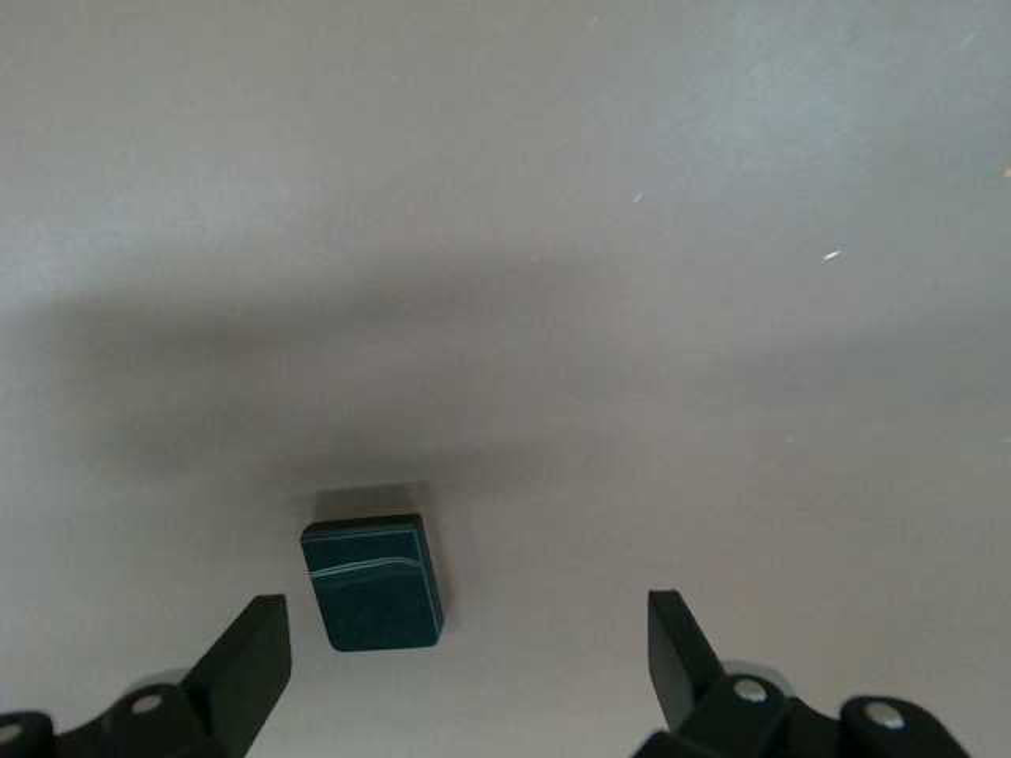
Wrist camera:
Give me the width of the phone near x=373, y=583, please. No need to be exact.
About 73 millimetres across.
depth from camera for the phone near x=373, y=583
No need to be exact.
That's 361 millimetres.
